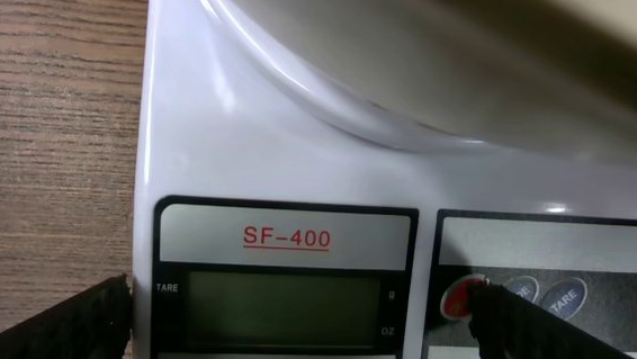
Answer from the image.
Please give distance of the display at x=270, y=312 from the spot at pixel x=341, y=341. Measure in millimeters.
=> roughly 21 millimeters
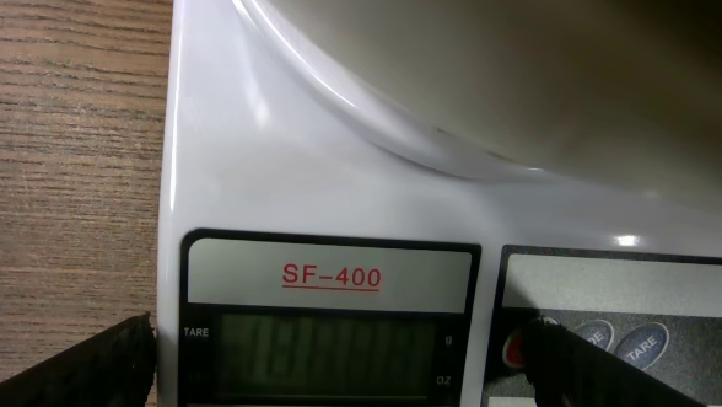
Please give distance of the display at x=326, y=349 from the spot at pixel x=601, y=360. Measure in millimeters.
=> roughly 57 millimeters
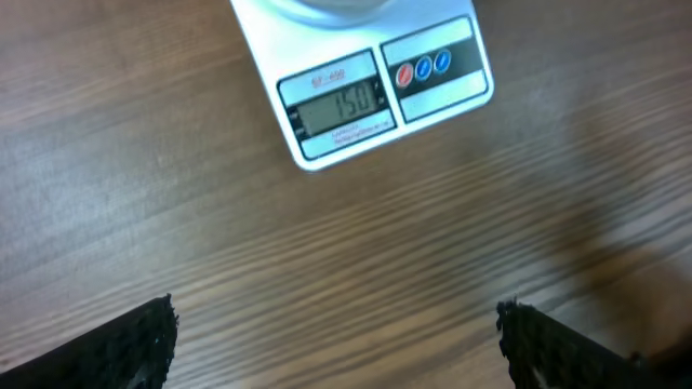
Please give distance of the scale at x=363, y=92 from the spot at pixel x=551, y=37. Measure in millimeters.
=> roughly 163 millimeters
